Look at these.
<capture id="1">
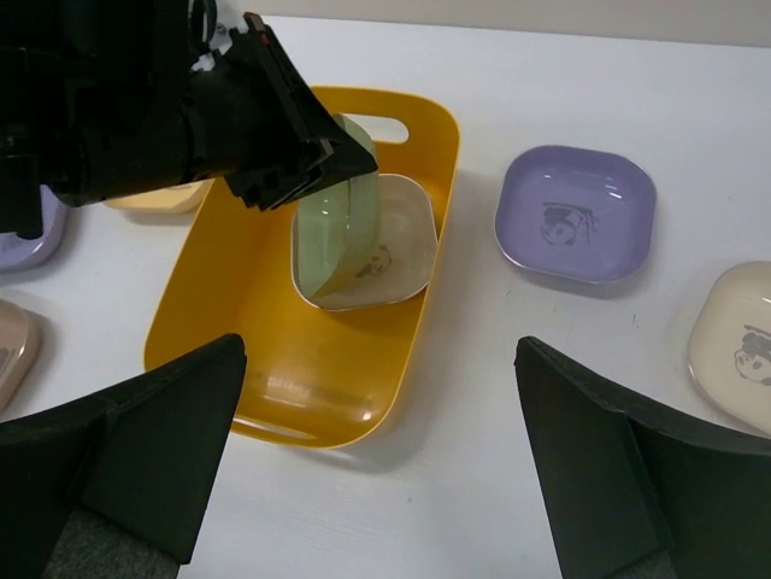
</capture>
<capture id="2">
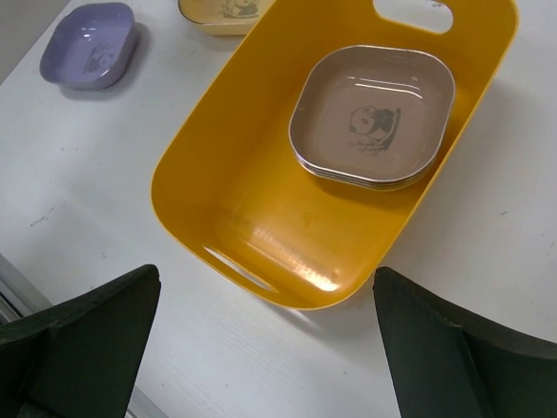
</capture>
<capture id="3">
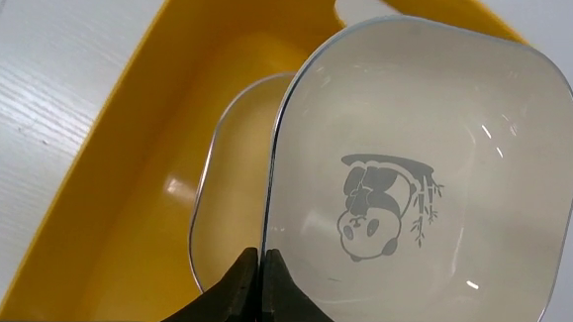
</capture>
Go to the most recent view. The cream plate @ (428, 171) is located 8.9 cm from the end effector's fingertips.
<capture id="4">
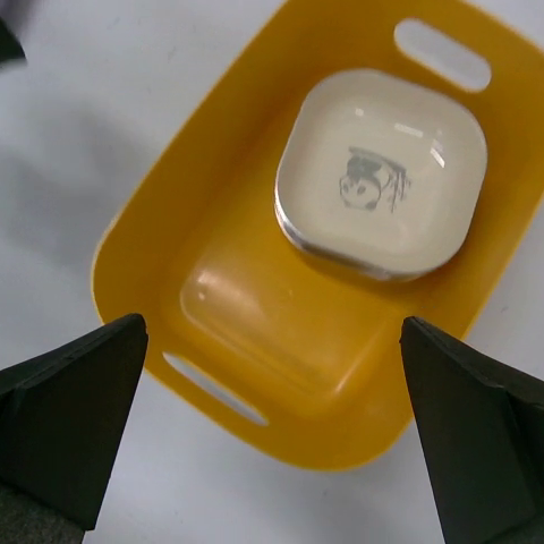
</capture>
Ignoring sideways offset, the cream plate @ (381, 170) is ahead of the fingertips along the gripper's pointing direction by 20.9 cm.
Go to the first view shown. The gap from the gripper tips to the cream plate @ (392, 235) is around 34.4 cm.
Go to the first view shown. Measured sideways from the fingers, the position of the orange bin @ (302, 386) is 8.4 cm left.
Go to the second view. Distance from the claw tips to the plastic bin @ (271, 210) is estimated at 25.9 cm.
